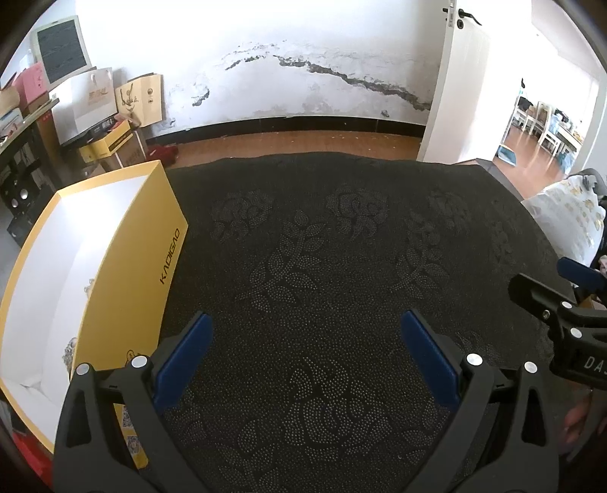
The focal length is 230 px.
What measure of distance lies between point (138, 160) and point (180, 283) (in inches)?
54.76

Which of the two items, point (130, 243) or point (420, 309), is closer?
point (130, 243)

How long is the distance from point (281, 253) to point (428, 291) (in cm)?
17.7

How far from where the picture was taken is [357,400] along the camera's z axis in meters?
0.170

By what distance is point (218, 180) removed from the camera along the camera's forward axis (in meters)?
0.360

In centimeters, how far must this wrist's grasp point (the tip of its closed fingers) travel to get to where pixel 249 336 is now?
10.7

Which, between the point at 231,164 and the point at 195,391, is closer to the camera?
the point at 195,391

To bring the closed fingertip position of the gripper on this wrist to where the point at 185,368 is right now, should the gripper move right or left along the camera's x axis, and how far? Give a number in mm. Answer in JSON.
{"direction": "left", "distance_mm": 47}

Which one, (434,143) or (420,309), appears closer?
(420,309)

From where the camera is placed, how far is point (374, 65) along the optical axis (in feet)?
3.574

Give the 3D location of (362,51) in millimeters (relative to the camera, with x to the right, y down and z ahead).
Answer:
(352, -1184, 1015)

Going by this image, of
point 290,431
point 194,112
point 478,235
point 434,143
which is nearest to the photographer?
point 290,431

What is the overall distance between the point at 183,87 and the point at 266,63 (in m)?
0.557

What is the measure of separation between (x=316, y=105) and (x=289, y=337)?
149.5 cm

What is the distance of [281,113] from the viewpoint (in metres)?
1.347

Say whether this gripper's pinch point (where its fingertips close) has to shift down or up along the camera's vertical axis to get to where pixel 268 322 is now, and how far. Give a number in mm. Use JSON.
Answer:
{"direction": "down", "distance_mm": 40}

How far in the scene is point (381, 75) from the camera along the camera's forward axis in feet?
3.746

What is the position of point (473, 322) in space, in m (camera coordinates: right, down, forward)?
(0.197, 0.090, 0.208)

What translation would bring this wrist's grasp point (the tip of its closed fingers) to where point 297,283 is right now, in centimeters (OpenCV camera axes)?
(-0.7, 0.5, 11.4)

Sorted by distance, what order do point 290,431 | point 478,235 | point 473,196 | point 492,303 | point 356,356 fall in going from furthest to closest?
1. point 473,196
2. point 478,235
3. point 492,303
4. point 356,356
5. point 290,431

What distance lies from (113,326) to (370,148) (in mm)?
1480

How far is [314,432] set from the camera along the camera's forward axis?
6.00 inches

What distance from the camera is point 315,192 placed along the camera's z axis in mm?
336

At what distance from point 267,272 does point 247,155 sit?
1.187 metres

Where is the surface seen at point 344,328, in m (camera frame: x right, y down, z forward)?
(0.039, 0.080, 0.214)

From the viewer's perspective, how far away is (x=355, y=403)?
0.168 metres

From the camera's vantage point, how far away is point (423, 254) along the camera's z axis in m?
0.268
